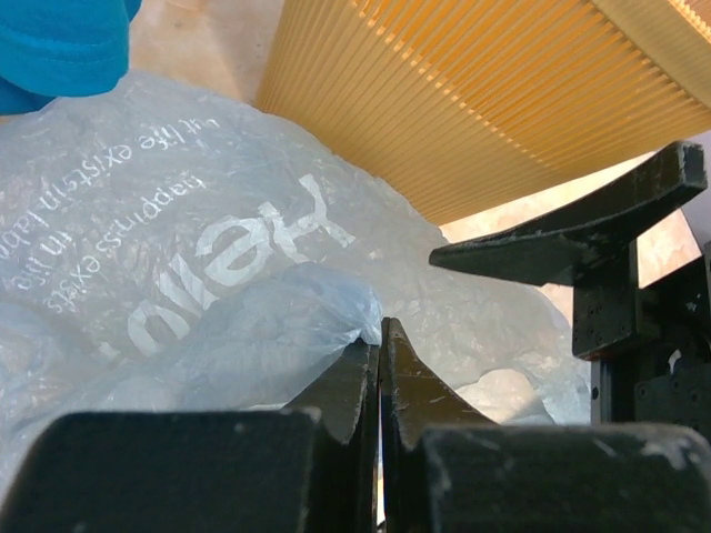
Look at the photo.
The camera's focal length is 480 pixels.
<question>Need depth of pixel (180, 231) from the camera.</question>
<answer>about 9.7 inches</answer>
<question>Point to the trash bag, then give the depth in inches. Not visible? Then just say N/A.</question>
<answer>(180, 222), 9.8 inches</answer>
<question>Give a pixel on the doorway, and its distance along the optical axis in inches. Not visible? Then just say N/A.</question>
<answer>N/A</answer>
